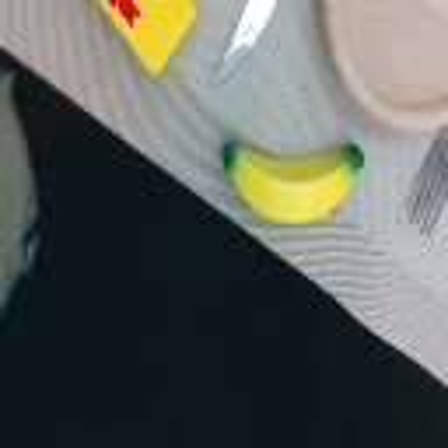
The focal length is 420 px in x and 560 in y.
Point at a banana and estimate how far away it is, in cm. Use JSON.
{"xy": [292, 180], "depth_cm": 28.0}
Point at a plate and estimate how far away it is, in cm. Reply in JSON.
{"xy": [393, 61], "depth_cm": 26.3}
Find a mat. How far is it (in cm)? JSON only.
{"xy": [176, 124], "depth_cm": 27.7}
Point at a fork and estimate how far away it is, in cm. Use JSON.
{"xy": [428, 176], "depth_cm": 29.0}
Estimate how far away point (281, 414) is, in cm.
34.7
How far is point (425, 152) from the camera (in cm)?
28.5
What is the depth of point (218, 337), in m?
0.33
